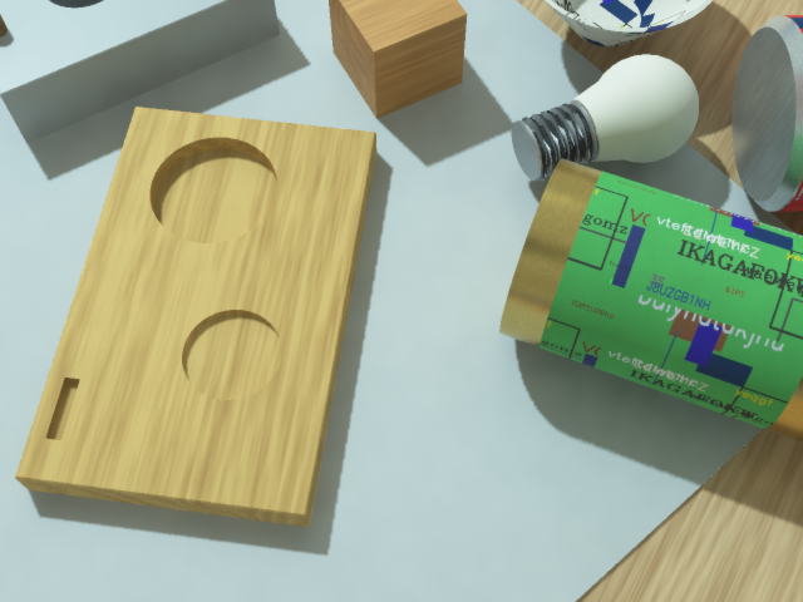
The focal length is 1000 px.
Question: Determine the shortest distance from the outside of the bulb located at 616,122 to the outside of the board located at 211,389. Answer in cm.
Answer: 6cm

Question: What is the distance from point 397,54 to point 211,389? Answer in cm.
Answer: 15cm

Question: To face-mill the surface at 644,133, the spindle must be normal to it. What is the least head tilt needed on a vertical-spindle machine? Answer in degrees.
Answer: 65°

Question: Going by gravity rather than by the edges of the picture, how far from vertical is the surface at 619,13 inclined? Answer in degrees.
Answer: 90°

